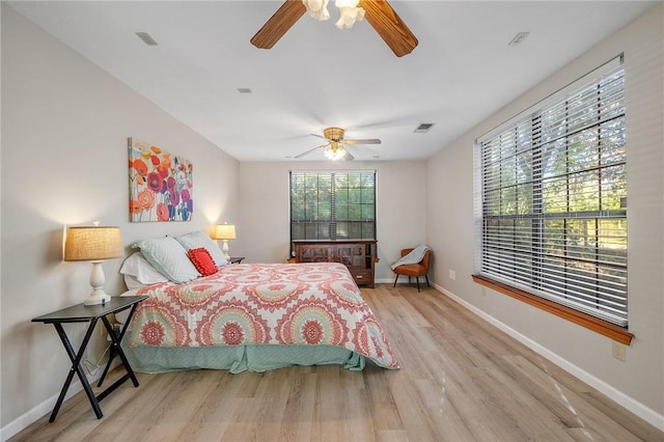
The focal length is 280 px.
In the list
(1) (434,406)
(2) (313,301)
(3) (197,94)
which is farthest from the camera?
(3) (197,94)

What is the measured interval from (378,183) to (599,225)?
374 centimetres

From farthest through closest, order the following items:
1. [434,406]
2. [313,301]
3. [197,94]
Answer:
[197,94], [313,301], [434,406]

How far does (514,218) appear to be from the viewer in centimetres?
303

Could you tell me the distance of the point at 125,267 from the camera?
2.41 m

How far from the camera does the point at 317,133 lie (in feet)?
12.4

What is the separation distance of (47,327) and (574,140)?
4098 mm

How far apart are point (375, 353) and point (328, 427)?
69cm

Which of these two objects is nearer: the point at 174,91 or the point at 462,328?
the point at 174,91

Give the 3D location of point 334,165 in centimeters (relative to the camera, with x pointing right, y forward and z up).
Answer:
(5, 552, 111)

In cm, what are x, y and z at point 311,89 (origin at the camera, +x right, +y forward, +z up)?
(-19, 258, 122)

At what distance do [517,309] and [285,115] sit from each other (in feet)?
10.6

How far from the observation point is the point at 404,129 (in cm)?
368

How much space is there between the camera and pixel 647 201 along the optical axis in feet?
5.59

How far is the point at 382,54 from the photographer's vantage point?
2080 mm

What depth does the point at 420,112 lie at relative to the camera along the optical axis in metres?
3.15

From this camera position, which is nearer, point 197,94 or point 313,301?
point 313,301

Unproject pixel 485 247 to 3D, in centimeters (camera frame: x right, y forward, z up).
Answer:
(201, 363, -35)

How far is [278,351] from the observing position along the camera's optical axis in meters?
2.32

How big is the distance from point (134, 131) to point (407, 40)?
2513 millimetres

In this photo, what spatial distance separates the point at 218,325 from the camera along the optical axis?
2223 mm

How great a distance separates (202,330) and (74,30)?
226 centimetres
